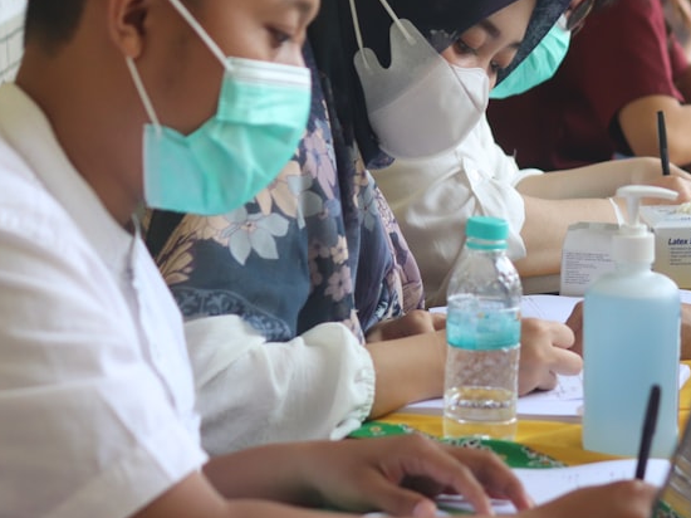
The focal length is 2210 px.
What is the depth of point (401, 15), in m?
1.976
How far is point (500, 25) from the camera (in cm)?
202.4
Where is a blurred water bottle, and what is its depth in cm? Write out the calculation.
Pixel: (483, 335)
Edge pixels: (480, 435), (485, 216)
Apparent span = √((485 − 480)² + (435 − 216)²) = 219 px
Real span ≈ 17.9 cm
Distance from the camera = focal length × real span / apparent span = 2210 × 17.9 / 219 = 180.6 cm
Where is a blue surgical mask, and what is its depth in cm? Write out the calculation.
Pixel: (226, 135)
Edge pixels: (163, 208), (282, 64)
Apparent span = √((282 − 163)² + (208 − 64)²) = 187 px
Real span ≈ 12.8 cm
Distance from the camera = focal length × real span / apparent span = 2210 × 12.8 / 187 = 151.3 cm
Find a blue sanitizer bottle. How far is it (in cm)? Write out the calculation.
Pixel: (632, 341)
Edge pixels: (625, 454), (640, 187)
Apparent span = √((640 − 625)² + (454 − 187)²) = 267 px
Real span ≈ 20.6 cm
Distance from the camera = focal length × real span / apparent span = 2210 × 20.6 / 267 = 170.5 cm
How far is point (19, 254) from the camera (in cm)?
140.7
